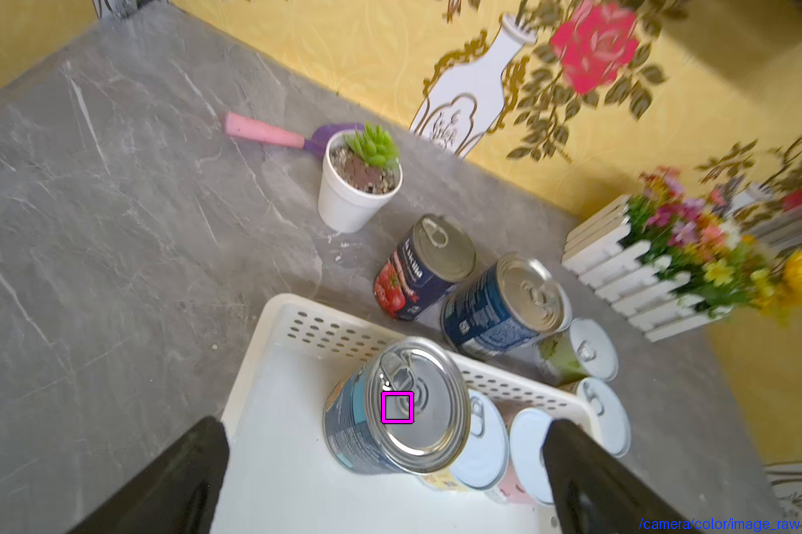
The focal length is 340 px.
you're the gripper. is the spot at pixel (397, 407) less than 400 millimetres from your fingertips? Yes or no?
Yes.
